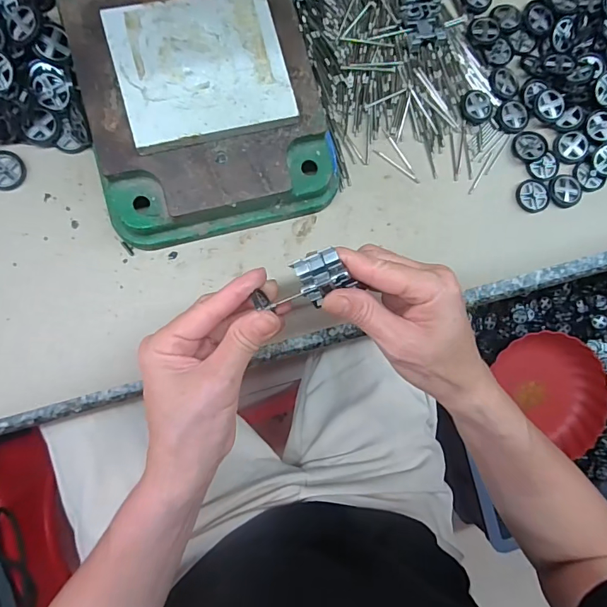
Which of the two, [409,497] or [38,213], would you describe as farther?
[409,497]

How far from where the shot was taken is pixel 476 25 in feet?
1.162

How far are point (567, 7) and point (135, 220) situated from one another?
390mm

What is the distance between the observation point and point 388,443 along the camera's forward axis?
476mm

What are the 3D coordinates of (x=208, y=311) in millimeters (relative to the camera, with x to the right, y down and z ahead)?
(-56, 5, 252)

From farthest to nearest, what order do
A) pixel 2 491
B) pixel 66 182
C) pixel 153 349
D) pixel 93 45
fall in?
pixel 2 491
pixel 66 182
pixel 93 45
pixel 153 349

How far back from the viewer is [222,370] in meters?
0.241

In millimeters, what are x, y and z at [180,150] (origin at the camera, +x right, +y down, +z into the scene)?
(-81, -101, 282)

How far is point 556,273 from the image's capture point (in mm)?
354

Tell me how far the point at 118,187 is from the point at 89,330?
102mm

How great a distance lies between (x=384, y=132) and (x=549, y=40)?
0.545ft

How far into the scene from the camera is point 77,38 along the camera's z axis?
280mm

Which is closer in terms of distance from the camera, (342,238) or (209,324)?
(209,324)

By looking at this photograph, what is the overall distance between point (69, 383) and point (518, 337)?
2.441 ft

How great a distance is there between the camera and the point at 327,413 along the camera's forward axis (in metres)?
0.523

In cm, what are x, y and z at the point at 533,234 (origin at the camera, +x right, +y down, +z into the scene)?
(19.0, -5.7, 35.5)

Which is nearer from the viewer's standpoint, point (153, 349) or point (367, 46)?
point (153, 349)

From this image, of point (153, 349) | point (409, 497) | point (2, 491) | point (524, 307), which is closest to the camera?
point (153, 349)

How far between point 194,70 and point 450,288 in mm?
211

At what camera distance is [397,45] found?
1.133 feet

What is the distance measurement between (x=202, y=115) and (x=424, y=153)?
0.583 feet

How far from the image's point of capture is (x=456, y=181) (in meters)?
0.350

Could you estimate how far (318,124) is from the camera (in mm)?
296
